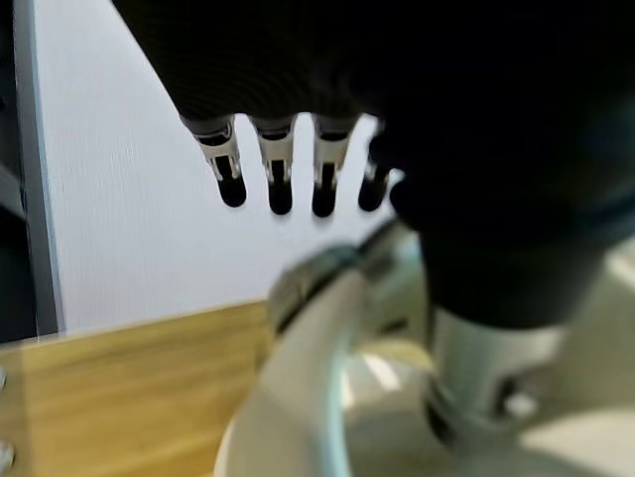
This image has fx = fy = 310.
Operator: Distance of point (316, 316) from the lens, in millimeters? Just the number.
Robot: 94
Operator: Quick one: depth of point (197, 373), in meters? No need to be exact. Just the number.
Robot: 0.15
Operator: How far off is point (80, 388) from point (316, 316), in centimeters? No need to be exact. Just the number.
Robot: 12
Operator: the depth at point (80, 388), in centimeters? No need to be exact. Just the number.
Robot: 14
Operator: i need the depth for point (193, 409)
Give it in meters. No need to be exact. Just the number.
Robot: 0.14
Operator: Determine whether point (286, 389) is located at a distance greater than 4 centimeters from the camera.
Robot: Yes.
